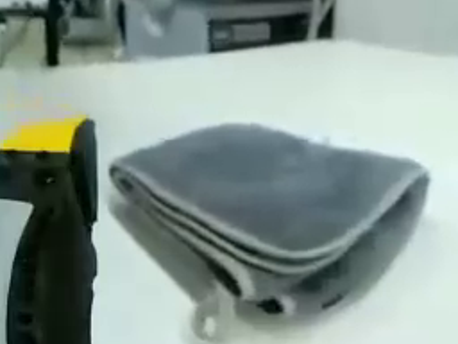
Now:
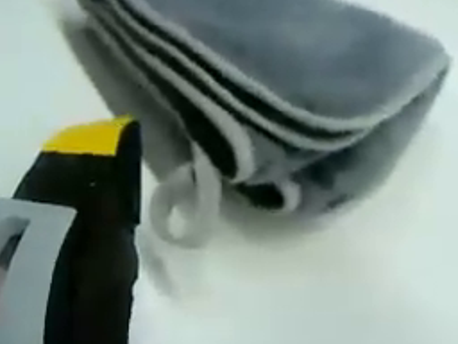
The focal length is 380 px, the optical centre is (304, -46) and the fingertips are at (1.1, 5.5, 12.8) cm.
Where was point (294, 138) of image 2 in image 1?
[281, 268]
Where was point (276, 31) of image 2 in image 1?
[268, 189]
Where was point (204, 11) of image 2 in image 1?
[212, 183]
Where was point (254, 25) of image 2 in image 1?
[252, 185]
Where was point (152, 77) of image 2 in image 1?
[181, 240]
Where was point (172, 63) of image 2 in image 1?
[191, 230]
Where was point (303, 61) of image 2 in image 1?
[288, 209]
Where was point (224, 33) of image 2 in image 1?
[225, 201]
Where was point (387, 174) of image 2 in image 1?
[383, 270]
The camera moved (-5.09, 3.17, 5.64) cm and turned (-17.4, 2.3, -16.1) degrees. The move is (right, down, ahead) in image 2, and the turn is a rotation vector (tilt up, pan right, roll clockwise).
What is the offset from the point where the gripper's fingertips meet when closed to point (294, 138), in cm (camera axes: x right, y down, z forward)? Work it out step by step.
In image 1: (281, 268)
Lens distortion: too large to triangulate
Depth ≈ 12.1 cm
Right of the camera ≈ -0.3 cm
Down from the camera ≈ 6.4 cm
Offset = (right, down, depth) - fingertips = (-0.3, 6.4, 12.1) - (1.1, 5.5, 12.8) = (-1.4, 0.9, -0.7) cm
Between the fingers? yes
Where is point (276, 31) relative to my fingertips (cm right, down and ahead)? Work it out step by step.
In image 1: (268, 189)
Lens distortion: too large to triangulate
Depth ≈ 18.3 cm
Right of the camera = (x - centre x) * depth / focal length = (276 - 304) * 18.3 / 380 = -1.3 cm
Down from the camera = (y - centre y) * depth / focal length = (31 - (-46)) * 18.3 / 380 = 3.7 cm
Offset = (right, down, depth) - fingertips = (-1.3, 3.7, 18.3) - (1.1, 5.5, 12.8) = (-2.4, -1.8, 5.5) cm
Between the fingers? no
